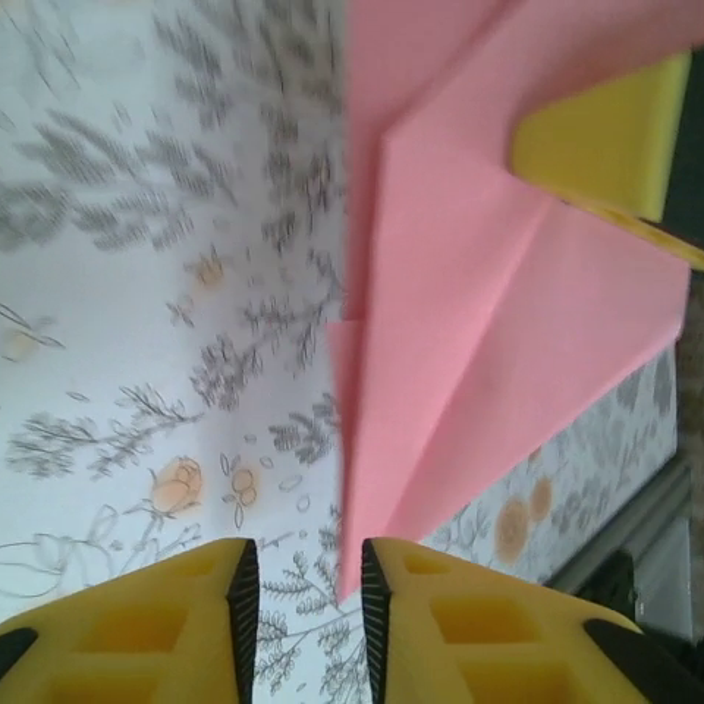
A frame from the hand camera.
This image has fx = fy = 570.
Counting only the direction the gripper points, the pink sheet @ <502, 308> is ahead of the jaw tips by 3.0 inches.
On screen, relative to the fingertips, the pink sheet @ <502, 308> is higher.
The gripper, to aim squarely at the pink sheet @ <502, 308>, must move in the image up.
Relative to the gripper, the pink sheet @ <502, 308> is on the right.
